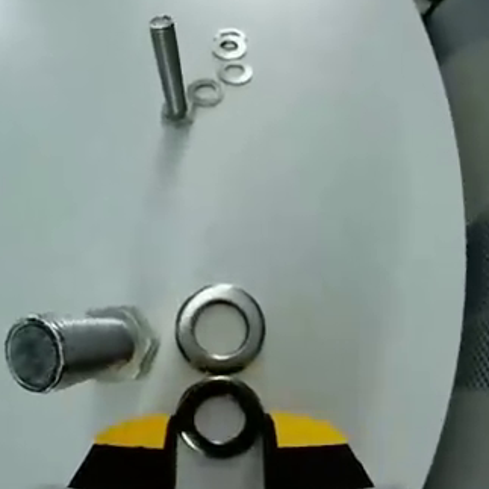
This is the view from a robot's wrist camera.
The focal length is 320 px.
[request] I'd like to know the width of the washer at x=226, y=294.
a) 17 cm
b) 4 cm
c) 8 cm
[reply] b) 4 cm
[request] camera to the washer at x=226, y=294 distance pls
a) 8 cm
b) 5 cm
c) 13 cm
d) 3 cm
[reply] c) 13 cm
